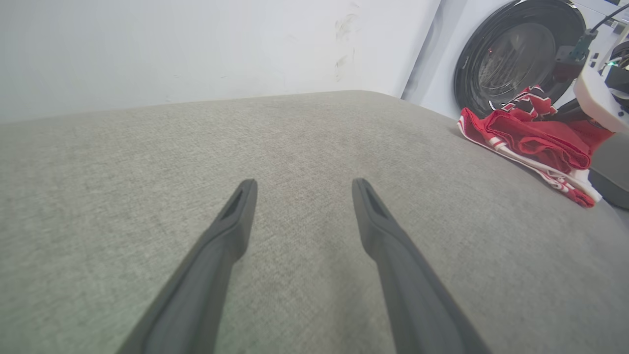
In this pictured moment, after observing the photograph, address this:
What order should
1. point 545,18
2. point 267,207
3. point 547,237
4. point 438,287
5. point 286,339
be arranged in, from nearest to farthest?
point 438,287, point 286,339, point 267,207, point 547,237, point 545,18

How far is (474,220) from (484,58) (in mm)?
996

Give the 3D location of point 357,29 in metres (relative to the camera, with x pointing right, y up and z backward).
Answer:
(0.120, 0.390, -0.669)

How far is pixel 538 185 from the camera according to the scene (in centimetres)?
27.2

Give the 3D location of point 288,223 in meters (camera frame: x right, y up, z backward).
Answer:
(-0.015, -0.032, -0.141)

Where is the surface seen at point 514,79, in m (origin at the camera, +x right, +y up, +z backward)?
(0.783, 0.351, -0.920)

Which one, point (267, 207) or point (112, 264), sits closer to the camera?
point (112, 264)

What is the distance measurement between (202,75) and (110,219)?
404mm

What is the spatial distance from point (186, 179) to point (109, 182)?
43mm

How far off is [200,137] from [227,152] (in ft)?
0.110

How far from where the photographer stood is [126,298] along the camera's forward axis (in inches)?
3.63

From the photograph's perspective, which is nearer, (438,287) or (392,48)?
(438,287)

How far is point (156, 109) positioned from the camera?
0.794 feet

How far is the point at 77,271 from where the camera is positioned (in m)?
0.096

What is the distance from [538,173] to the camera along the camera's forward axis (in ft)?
0.993

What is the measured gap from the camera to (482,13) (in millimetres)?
816

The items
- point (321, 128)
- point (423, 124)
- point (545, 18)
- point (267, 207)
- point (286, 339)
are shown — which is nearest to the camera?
point (286, 339)

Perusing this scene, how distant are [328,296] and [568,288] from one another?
167 mm

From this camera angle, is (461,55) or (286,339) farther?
(461,55)

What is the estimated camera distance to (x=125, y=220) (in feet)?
0.399

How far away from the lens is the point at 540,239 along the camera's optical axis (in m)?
0.185

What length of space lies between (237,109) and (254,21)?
29.4 centimetres

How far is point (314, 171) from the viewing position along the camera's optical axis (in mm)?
192
